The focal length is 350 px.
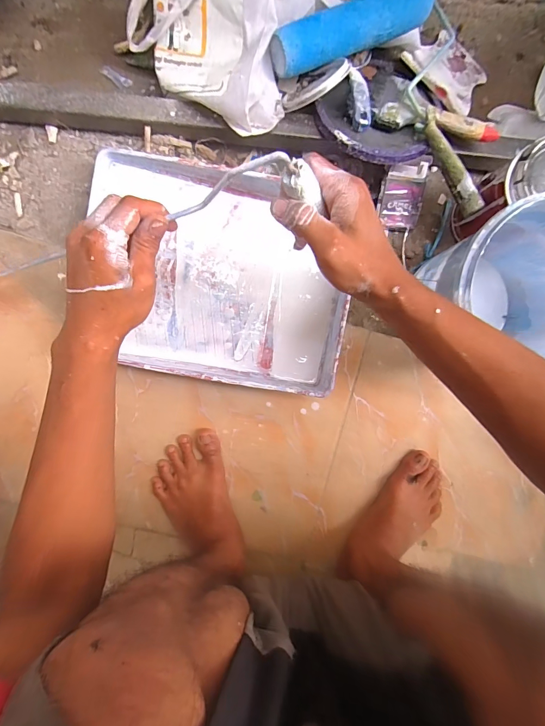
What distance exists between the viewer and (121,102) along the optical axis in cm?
46.0

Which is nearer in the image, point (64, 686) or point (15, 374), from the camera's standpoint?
point (64, 686)

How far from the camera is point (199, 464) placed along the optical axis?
538 millimetres

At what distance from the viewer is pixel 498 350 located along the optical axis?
273mm

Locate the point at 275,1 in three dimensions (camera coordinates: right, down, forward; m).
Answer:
(0.004, -0.440, 0.423)

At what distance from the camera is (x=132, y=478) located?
551 mm

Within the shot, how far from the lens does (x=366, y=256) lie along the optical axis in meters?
0.284

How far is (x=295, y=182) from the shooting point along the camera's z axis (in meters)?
0.264

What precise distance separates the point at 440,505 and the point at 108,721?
55.8 centimetres

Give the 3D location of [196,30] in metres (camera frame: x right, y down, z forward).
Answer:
(-0.097, -0.425, 0.444)

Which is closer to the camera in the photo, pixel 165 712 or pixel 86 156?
pixel 165 712

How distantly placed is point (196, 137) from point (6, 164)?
27.2 centimetres

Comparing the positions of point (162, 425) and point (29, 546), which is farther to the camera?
point (162, 425)

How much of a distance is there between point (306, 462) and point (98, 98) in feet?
1.945

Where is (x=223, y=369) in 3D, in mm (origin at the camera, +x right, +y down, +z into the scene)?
(-71, 9, 508)

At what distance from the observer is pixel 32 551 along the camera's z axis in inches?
11.39

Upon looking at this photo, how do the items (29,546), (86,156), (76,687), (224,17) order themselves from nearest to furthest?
(76,687) < (29,546) < (224,17) < (86,156)

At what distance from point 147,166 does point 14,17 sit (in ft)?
0.939

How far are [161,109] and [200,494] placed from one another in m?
0.541

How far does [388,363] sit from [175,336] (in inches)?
13.08

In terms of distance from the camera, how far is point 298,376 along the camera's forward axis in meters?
0.536

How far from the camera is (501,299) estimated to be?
0.555 metres

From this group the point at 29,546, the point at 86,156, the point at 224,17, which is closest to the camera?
the point at 29,546
